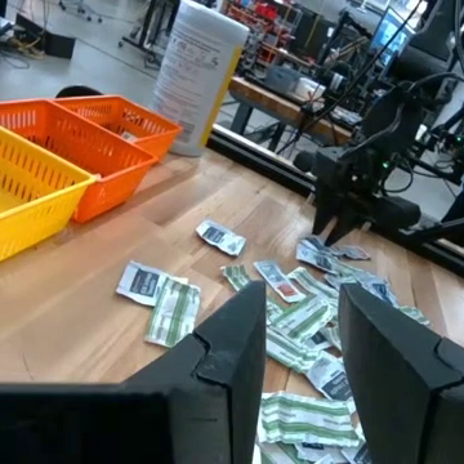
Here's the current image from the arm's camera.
The fingertips would draw level with the yellow slotted plastic tray at [10, 188] after a forward move of 274 mm.
To be in line with the yellow slotted plastic tray at [10, 188], the fingertips should slide 245 mm left.
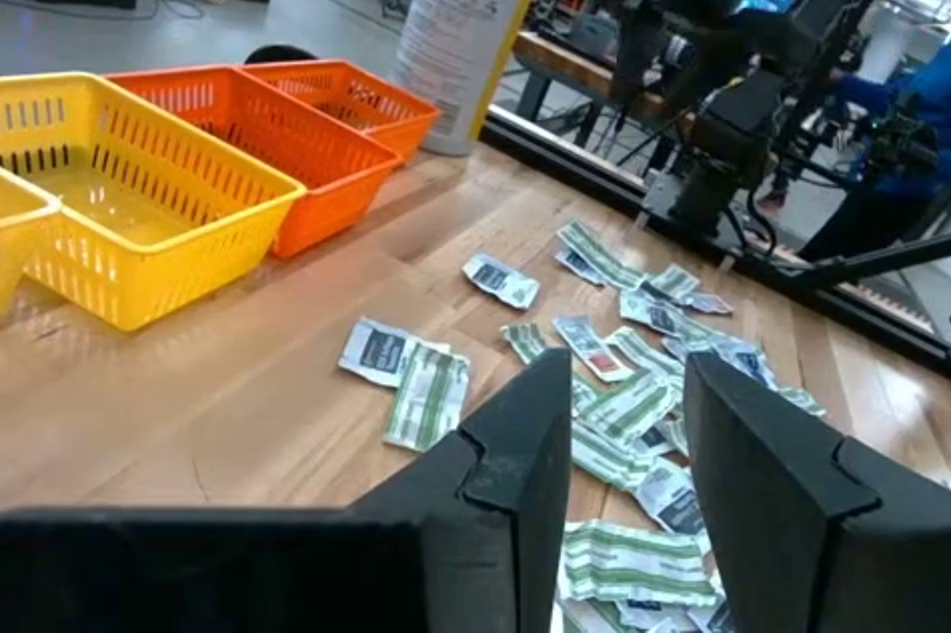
The fingertips would draw level with the yellow slotted plastic tray at [175, 205] after a forward move of 274 mm.
To be in line with the yellow slotted plastic tray at [175, 205], the fingertips should slide 245 mm left.
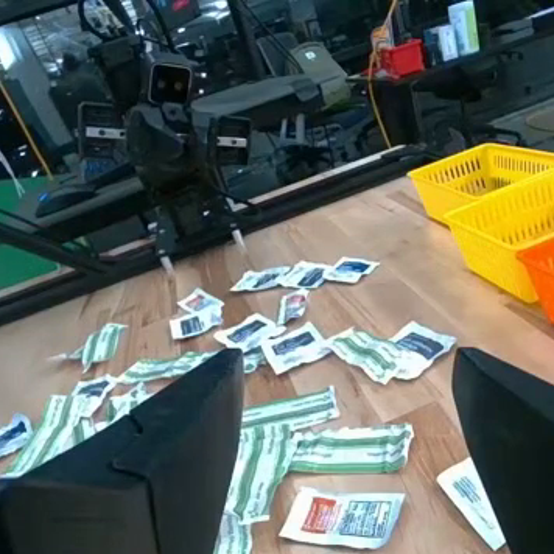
The fingertips would draw level with the green-and-white strip packet at [349, 450] after a forward move of 162 mm.
To be in line with the white-and-green strip at [304, 411], the fingertips should slide 15 mm left.
